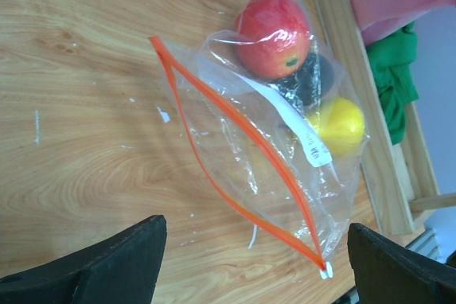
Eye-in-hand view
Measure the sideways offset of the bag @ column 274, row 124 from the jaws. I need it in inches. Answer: Right 0.4 inches.
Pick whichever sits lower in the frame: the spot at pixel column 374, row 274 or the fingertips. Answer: The spot at pixel column 374, row 274.
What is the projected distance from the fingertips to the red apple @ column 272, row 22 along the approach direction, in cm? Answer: 22.5 centimeters.
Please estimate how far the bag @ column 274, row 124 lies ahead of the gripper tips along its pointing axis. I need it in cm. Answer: 10.1 centimeters.
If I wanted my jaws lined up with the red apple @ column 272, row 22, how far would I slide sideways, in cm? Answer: Right 1.0 centimeters.
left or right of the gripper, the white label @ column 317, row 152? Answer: Right.
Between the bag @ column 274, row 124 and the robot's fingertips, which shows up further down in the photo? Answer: The robot's fingertips.
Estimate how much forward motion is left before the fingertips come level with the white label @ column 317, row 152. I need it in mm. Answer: 108 millimeters.
